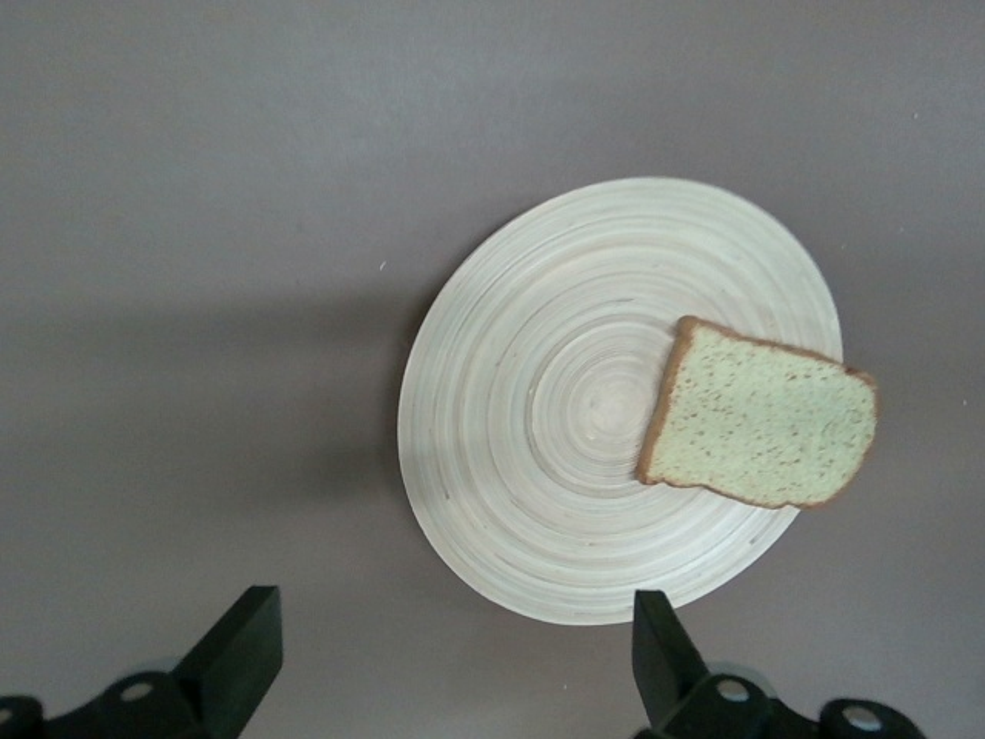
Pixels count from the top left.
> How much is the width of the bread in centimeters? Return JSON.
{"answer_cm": 14.2}
